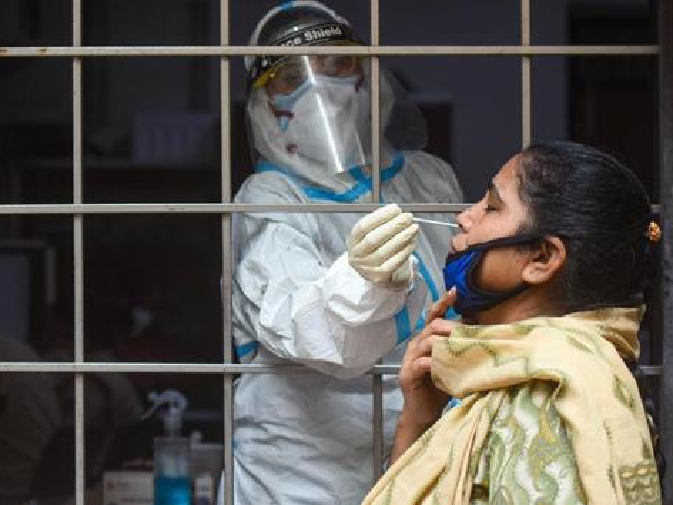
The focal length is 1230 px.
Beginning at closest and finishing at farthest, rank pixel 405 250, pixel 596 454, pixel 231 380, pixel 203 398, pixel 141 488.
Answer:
pixel 596 454
pixel 405 250
pixel 231 380
pixel 141 488
pixel 203 398

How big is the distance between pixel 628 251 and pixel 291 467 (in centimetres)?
100

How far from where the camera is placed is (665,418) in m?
2.34

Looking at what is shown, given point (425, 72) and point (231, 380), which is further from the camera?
point (425, 72)

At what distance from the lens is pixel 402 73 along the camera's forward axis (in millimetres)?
5413

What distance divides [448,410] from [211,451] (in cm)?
159

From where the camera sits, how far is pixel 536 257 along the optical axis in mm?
1820

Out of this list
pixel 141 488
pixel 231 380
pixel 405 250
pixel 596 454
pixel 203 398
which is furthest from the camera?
pixel 203 398

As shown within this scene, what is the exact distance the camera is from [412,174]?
2.76 metres

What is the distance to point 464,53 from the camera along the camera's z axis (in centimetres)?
232

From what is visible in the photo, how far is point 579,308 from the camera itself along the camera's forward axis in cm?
181

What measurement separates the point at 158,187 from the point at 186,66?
23.7 inches

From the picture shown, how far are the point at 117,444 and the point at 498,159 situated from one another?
2.10 metres

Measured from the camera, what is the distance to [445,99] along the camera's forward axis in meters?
5.49

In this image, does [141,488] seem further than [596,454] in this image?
Yes

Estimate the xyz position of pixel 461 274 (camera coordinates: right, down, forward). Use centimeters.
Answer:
(19, 3, 188)

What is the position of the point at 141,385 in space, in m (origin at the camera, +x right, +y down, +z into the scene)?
(-0.84, 0.57, 5.30)

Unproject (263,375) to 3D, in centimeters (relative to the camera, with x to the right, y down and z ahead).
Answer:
(-15, 26, 257)

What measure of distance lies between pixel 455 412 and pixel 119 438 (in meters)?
3.35

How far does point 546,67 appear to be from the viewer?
5.54 meters

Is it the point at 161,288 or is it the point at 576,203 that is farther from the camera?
the point at 161,288

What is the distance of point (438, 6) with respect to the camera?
206 inches

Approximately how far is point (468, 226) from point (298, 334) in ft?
1.58
